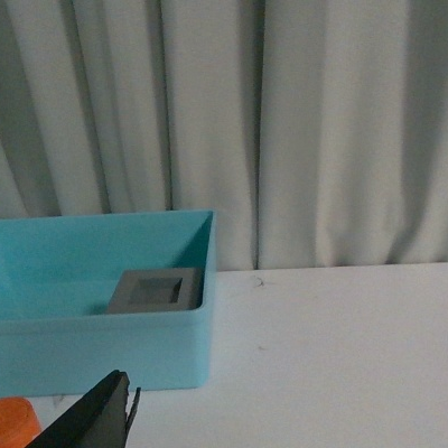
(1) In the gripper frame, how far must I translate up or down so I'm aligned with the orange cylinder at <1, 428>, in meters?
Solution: down: 0.183 meters
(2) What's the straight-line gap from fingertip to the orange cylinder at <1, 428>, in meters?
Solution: 0.298 meters
